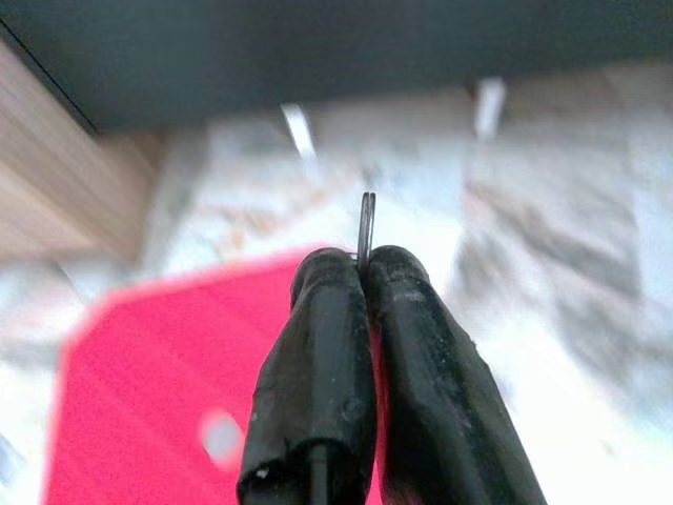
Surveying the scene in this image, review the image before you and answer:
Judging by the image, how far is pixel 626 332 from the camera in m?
0.714

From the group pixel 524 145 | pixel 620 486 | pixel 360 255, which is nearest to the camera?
pixel 360 255

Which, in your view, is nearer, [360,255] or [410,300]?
[410,300]

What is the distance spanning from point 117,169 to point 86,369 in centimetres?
60.4

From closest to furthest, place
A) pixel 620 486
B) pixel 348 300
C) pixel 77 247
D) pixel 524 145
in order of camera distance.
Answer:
pixel 348 300, pixel 620 486, pixel 77 247, pixel 524 145

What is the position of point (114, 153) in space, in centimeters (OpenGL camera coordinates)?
(-43.5, 18.7, -83.1)

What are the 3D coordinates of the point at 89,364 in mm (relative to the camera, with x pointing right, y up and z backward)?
(-199, -94, -342)

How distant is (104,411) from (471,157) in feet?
2.766

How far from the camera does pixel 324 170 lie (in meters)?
0.985

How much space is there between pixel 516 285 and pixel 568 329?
0.113 meters

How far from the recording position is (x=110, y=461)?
0.981 feet

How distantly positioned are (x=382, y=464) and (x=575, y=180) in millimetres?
953

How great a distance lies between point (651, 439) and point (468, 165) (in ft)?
1.906

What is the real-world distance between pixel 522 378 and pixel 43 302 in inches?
38.73

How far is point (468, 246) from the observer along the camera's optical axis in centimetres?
83.7

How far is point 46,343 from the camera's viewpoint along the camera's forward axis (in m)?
0.876

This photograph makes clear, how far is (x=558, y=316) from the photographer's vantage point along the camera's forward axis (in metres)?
0.745

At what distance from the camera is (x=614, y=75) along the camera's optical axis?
97.1cm

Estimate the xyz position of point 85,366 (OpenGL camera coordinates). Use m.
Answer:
(-0.202, -0.096, -0.341)

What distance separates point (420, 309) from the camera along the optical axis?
66mm

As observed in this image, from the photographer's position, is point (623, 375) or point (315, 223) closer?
point (623, 375)

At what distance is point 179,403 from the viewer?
12.27 inches

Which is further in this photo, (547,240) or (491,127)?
(491,127)
